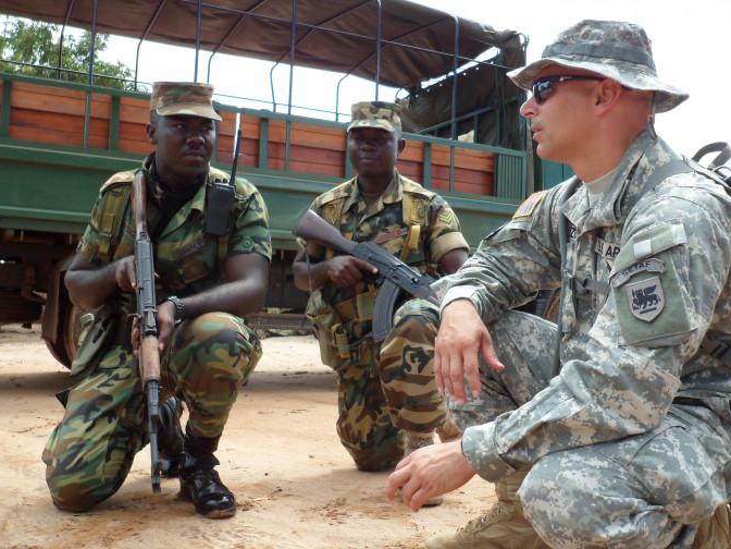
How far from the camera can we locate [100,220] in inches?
120

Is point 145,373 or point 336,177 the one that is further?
point 336,177

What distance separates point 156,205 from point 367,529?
1488 millimetres

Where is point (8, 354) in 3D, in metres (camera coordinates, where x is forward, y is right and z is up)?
(8.30, -3.74, -0.84)

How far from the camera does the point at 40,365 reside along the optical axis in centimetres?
734

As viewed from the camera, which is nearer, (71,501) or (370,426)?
(71,501)

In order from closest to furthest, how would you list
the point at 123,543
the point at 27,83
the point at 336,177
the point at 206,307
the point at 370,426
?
the point at 123,543
the point at 206,307
the point at 370,426
the point at 27,83
the point at 336,177

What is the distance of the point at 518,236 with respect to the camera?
219 cm

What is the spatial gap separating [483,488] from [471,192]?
3.58 meters

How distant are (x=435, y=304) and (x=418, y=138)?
3.04 m

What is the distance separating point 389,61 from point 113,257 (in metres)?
4.45

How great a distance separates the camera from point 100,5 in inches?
232

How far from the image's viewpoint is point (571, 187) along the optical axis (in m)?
2.10

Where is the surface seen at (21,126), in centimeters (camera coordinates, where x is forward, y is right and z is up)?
(487, -212, 91)

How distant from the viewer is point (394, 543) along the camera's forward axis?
2.34m

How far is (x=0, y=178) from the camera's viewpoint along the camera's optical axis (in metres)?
4.81

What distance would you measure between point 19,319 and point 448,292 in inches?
175

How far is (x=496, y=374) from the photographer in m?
2.06

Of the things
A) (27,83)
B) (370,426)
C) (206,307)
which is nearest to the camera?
(206,307)

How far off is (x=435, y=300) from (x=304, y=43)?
384 centimetres

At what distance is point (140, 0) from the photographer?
581 cm

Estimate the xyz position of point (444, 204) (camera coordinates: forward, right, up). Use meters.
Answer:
(3.80, 0.38, 0.34)
